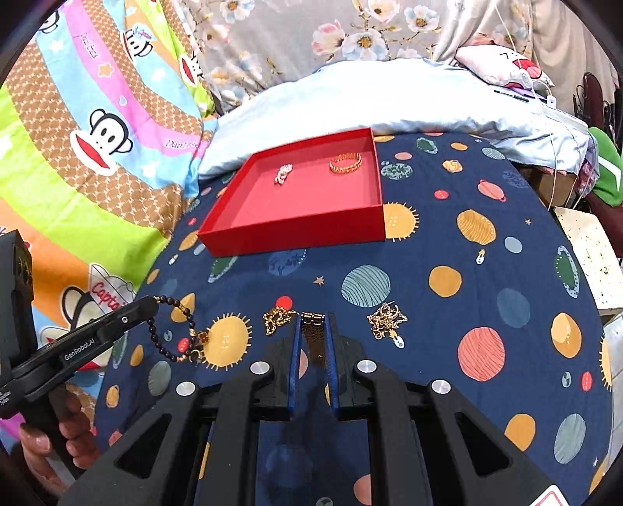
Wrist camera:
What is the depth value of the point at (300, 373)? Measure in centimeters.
about 19.8 centimetres
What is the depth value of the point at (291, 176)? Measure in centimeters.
about 42.3 centimetres
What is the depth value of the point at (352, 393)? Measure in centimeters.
about 6.6 centimetres
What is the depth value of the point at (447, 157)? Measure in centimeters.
about 33.8 centimetres
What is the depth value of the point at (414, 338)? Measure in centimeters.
about 18.7 centimetres
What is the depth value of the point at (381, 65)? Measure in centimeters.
about 80.9 centimetres
